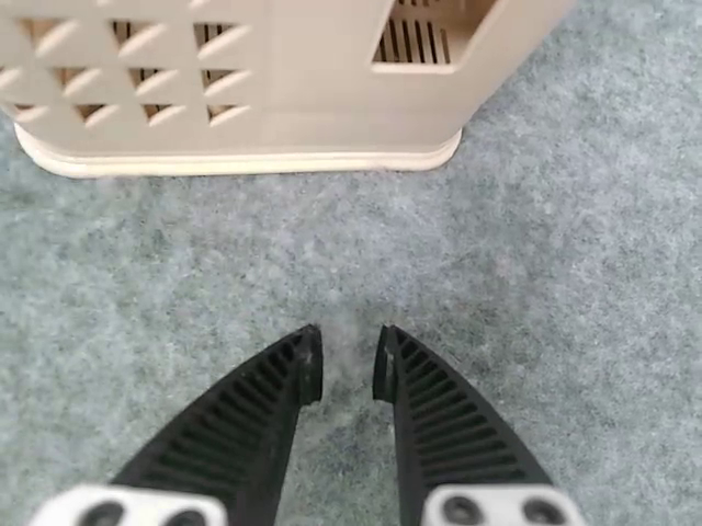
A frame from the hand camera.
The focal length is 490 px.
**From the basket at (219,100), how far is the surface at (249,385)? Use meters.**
0.069 meters

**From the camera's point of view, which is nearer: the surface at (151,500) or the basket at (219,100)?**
the surface at (151,500)

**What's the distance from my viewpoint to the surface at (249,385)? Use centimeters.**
10.6 centimeters

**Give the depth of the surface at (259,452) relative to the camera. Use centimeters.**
8.8 centimeters

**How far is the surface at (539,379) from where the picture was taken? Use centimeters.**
16.4 centimeters

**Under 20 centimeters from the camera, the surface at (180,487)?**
yes

